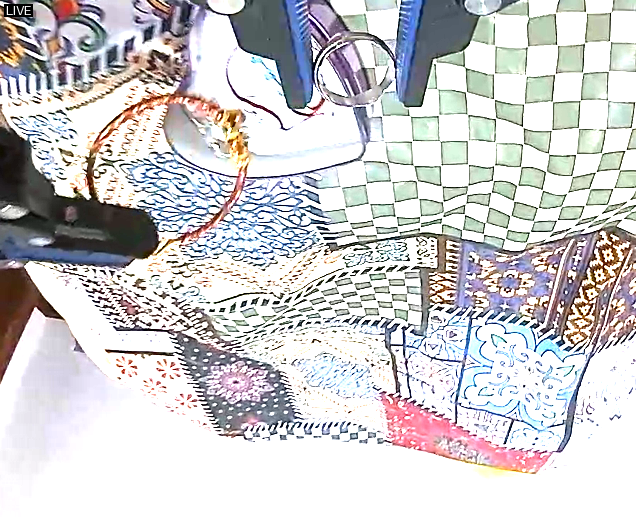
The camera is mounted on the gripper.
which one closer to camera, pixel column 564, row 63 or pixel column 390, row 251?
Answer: Pixel column 564, row 63
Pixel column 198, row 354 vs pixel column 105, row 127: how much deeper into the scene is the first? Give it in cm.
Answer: Approx. 41.8 cm
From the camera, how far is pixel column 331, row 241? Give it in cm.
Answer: Approx. 33.1 cm
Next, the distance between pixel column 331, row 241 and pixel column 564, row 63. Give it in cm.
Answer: Approx. 19.7 cm
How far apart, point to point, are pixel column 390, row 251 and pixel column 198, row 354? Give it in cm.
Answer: Approx. 40.0 cm
